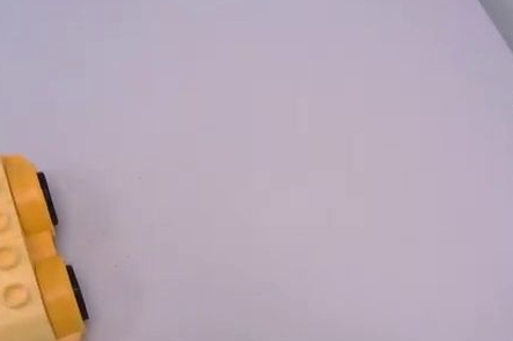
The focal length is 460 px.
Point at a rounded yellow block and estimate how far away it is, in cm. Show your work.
Position in the image: (20, 170)
Endpoints: (15, 156), (38, 231)
Apparent size = √((38 − 15)² + (231 − 156)²) = 78 px
Actual size ≈ 3.6 cm
Distance = focal length × actual size ÷ apparent size = 460 × 3.6 ÷ 78 = 21.2 cm
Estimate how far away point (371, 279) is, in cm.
27.1
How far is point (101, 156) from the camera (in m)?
0.246
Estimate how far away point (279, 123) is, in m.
0.292
